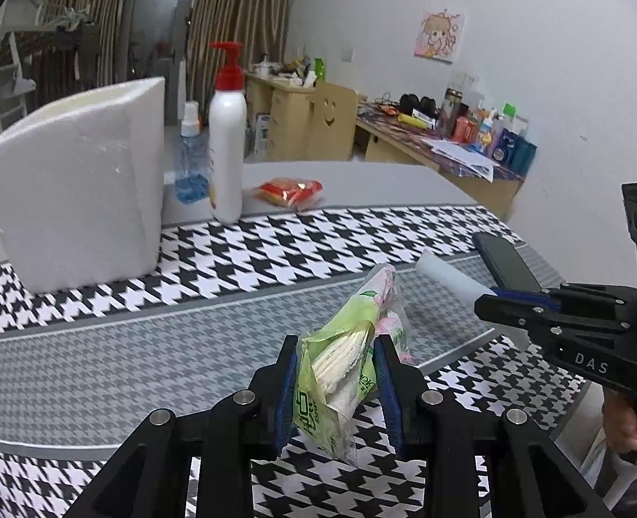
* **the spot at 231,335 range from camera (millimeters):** 207
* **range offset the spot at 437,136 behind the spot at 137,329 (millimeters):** 779
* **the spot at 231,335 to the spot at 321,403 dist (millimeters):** 140
